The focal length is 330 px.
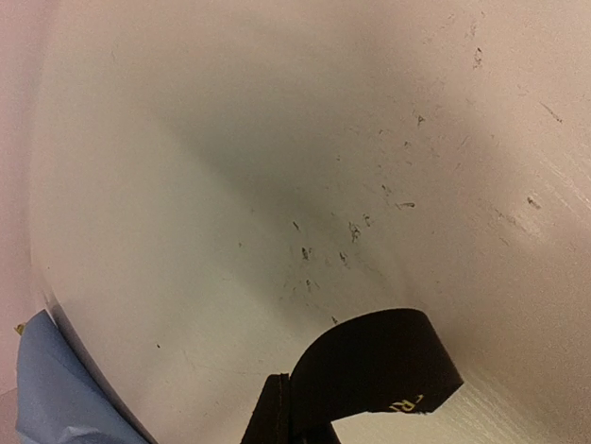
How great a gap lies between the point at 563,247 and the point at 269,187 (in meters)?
0.123

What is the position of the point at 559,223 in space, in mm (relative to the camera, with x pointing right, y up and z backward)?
(91, 0, -86)

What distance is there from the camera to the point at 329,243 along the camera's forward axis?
0.442 ft

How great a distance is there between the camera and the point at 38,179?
13.25 inches

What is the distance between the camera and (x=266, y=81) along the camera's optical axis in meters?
0.135

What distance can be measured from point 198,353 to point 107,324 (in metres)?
0.149

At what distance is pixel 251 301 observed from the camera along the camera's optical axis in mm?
164

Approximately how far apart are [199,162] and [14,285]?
0.631 meters

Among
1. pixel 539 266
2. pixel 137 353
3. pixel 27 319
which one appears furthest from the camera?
pixel 27 319

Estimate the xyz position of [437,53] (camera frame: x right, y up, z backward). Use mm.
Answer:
(51, 60, -97)

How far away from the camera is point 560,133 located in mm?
81

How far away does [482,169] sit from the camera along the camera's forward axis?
98mm

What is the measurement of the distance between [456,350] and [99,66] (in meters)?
0.301

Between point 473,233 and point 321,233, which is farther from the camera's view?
point 321,233

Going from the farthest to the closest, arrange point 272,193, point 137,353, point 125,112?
point 137,353 > point 125,112 > point 272,193

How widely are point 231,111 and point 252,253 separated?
7.0 centimetres

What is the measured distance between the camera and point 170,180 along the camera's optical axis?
0.181 meters

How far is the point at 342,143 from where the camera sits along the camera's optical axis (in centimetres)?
12.4

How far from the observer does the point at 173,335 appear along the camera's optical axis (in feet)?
0.698

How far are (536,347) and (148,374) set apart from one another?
0.290 metres

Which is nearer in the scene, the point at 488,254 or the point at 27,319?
the point at 488,254

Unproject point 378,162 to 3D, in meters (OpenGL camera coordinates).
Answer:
(0.031, 0.022, -0.118)

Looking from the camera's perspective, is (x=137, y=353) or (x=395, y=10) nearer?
(x=395, y=10)
